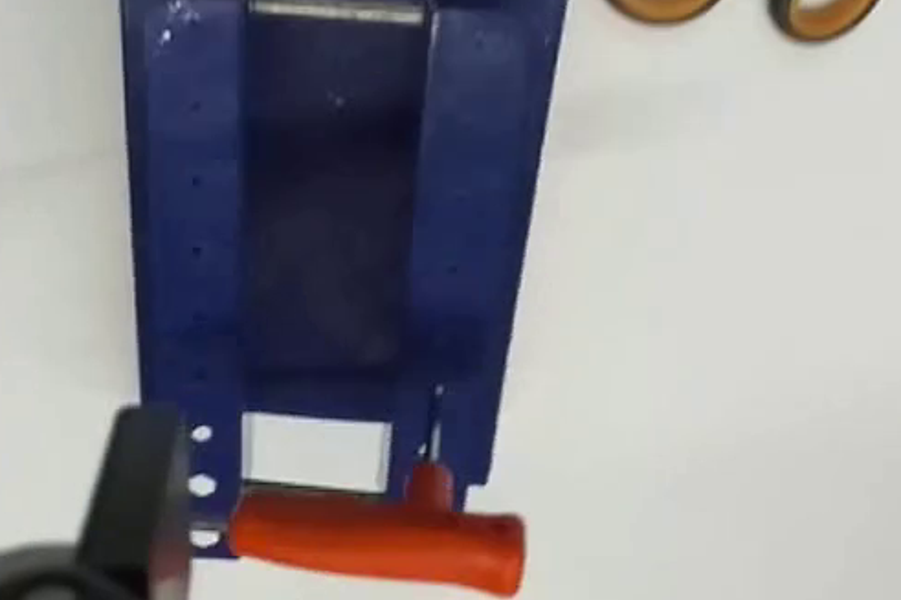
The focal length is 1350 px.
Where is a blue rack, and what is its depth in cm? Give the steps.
Position in the image: (342, 21)
Edges: (131, 202), (526, 233)
Size in pixels = sqrt((526 - 131)**2 + (233 - 202)**2) = 396 px
Real size ~ 11.9 cm
Distance from the camera = focal length * real size / size in pixels = 1350 * 11.9 / 396 = 40.6 cm
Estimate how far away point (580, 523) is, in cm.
53.9
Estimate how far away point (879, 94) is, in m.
0.440
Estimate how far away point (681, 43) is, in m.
0.431
